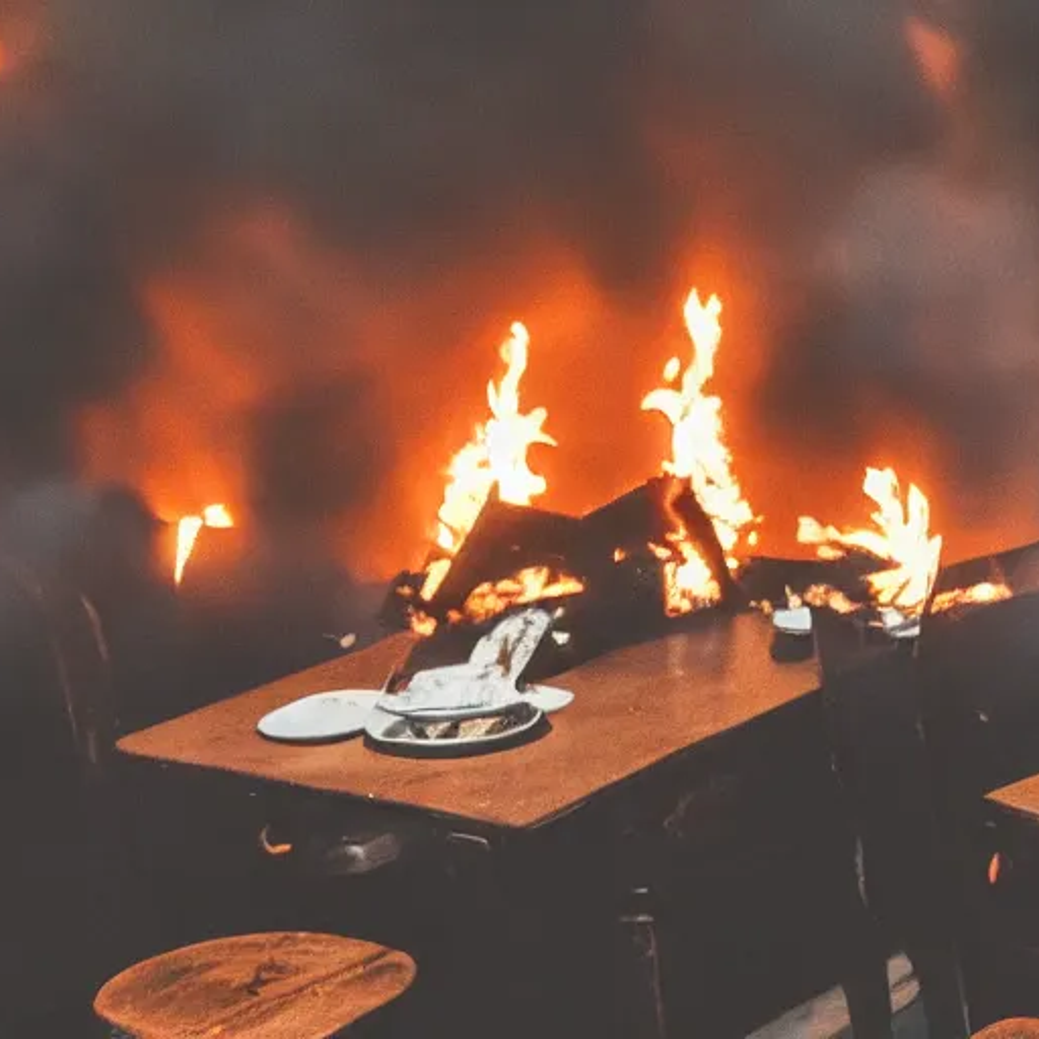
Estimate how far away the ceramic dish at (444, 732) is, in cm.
314.6
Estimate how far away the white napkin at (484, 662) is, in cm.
335.7
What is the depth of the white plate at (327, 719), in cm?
335.9
